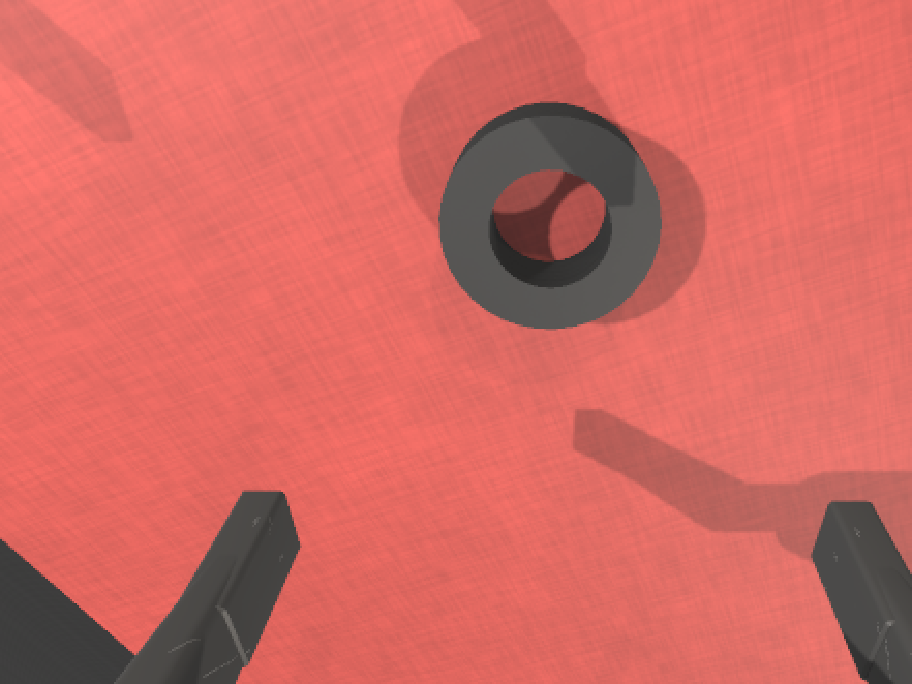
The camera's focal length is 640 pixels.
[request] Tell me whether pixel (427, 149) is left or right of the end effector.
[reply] left
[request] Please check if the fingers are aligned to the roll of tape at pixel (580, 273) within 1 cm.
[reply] No.
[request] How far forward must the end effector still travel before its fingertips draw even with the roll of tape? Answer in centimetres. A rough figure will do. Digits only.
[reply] 7
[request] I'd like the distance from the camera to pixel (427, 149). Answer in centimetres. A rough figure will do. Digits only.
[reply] 17
